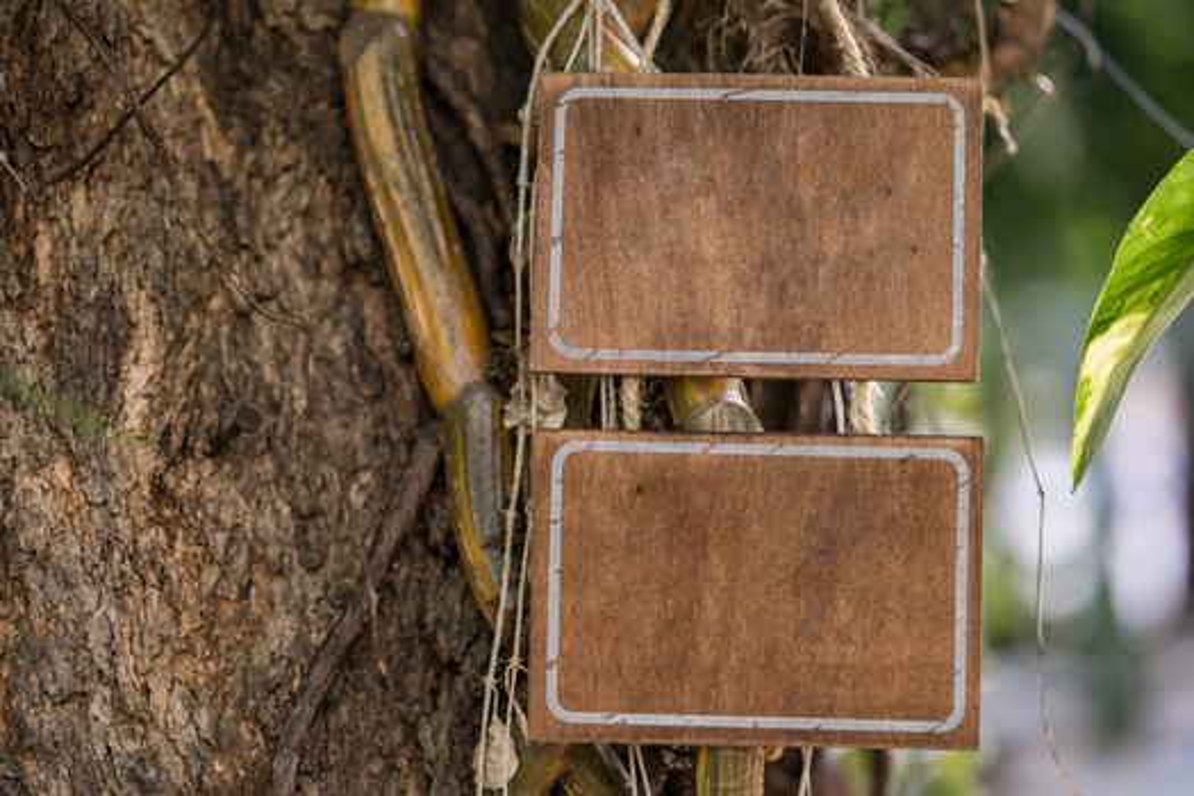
The lower wooden sign located at (758, 587) sits 1.7 m from the camera.
Measured along its longest side, the lower wooden sign located at (758, 587) is about 0.3 m.
